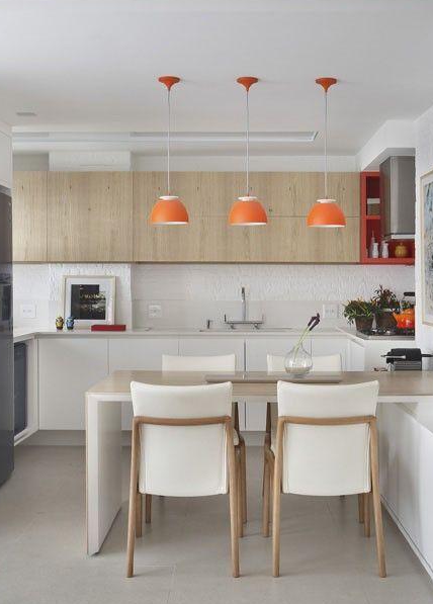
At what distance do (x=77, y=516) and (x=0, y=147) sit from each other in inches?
105

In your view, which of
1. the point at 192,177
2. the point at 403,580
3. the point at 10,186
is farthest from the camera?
the point at 192,177

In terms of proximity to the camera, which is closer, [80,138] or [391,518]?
[391,518]

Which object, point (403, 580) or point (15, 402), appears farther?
point (15, 402)

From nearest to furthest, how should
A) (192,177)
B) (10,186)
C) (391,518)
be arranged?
(391,518) → (10,186) → (192,177)

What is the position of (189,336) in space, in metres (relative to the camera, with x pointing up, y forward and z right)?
(-0.31, 6.83, -0.24)

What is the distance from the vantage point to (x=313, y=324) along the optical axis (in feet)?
15.0

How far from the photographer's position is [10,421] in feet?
18.5

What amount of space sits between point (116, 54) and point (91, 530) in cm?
252

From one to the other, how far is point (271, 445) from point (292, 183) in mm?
3278

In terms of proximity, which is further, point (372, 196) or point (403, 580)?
point (372, 196)

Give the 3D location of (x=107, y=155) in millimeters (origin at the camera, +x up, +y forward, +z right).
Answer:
(1389, 7238, -1029)

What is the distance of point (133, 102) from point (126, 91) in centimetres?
32

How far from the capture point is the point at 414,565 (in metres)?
3.84

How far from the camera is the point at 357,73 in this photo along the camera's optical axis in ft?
14.5

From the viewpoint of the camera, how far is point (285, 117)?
5720mm

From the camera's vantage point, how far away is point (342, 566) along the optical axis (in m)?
3.85

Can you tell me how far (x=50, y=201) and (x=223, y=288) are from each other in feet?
6.14

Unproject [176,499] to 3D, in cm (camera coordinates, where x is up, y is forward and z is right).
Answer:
(-130, 508, -26)

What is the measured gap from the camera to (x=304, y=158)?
7.47m

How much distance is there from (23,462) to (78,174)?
2642mm

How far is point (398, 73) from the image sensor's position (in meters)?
4.39

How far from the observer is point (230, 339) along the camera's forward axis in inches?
271
